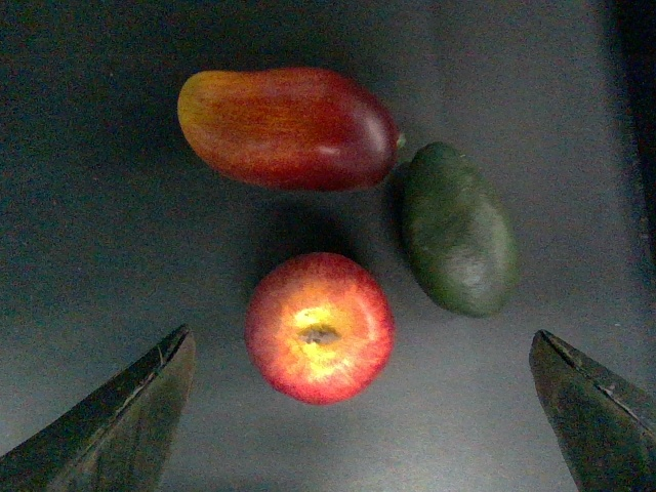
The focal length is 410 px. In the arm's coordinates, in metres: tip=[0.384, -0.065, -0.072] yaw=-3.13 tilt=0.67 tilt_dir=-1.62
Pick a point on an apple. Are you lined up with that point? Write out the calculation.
Apple: at (320, 328)
Spot straight below the gripper: (336, 328)
Error right in the picture ≈ -0.007 m
Error up in the picture ≈ -0.001 m
Picture right, in the arm's axes = (cos(yaw), sin(yaw)) = (cos(-3.13), sin(-3.13)) = (-1.000, -0.012)
Picture up, in the arm's axes = (-sin(yaw), cos(yaw)) = (0.012, -1.000)
Move = error right × picture right + error up × picture up = -0.007 × (-1.000, -0.012) + (-0.001) × (0.012, -1.000) = (0.007, 0.001) m
New position = tip + move = (0.384, -0.065) + (0.007, 0.001) = (0.391, -0.064) m
Distance to move = √(0.007² + 0.001²) = 0.007 m
Lined up (within 0.02 m)? 0.007 < 0.02, so yes
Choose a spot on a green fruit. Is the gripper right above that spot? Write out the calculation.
Green fruit: at (458, 229)
Spot straight below the gripper: (336, 328)
Error right in the picture ≈ 0.061 m
Error up in the picture ≈ 0.048 m
Picture right, in the arm's axes = (cos(yaw), sin(yaw)) = (cos(-3.13), sin(-3.13)) = (-1.000, -0.012)
Picture up, in the arm's axes = (-sin(yaw), cos(yaw)) = (0.012, -1.000)
Move = error right × picture right + error up × picture up = 0.061 × (-1.000, -0.012) + 0.048 × (0.012, -1.000) = (-0.060, -0.049) m
New position = tip + move = (0.384, -0.065) + (-0.060, -0.049) = (0.324, -0.114) m
Distance to move = √((-0.060)² + (-0.049)²) = 0.077 m
Lined up (within 0.02 m)? 0.077 ≥ 0.02, so no
